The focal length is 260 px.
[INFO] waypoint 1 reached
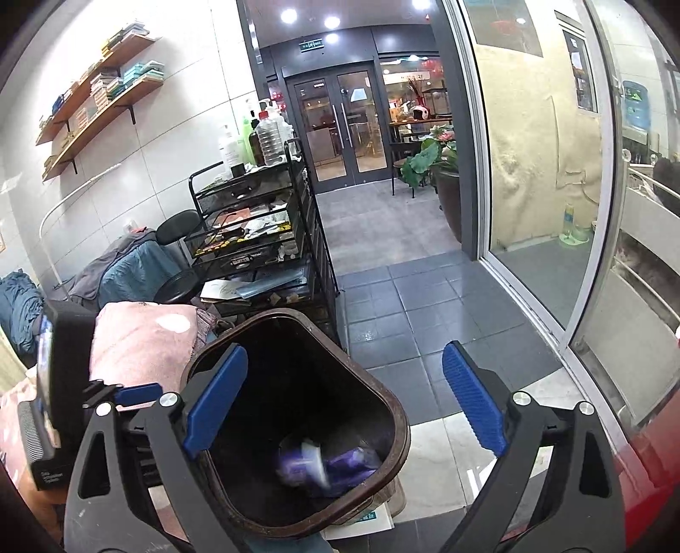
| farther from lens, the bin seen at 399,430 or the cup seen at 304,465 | The cup |
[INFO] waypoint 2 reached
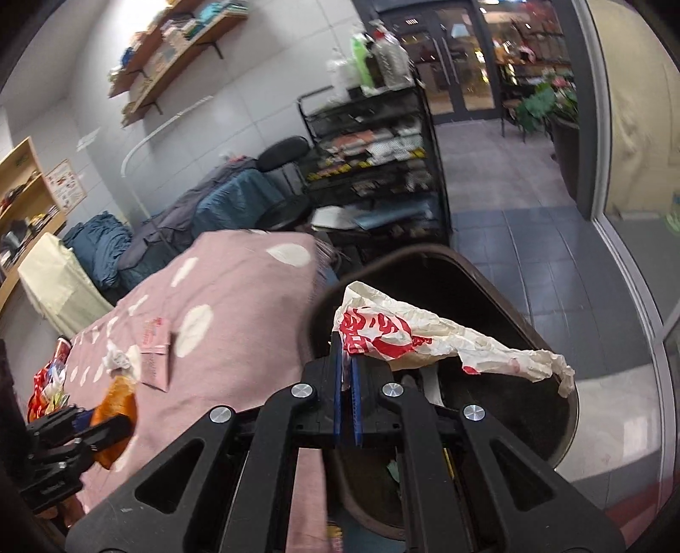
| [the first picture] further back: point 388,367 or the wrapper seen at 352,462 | Point 388,367 |
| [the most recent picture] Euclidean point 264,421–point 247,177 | 127.7 cm |
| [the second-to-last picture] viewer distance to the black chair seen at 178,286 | 105.2 cm |
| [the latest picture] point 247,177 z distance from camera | 114.5 cm |
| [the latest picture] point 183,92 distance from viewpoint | 109.9 cm |
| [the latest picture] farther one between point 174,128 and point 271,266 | Point 174,128 |
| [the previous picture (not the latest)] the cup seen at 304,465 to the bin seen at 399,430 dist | 31.2 cm |
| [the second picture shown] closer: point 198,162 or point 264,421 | Point 264,421 |
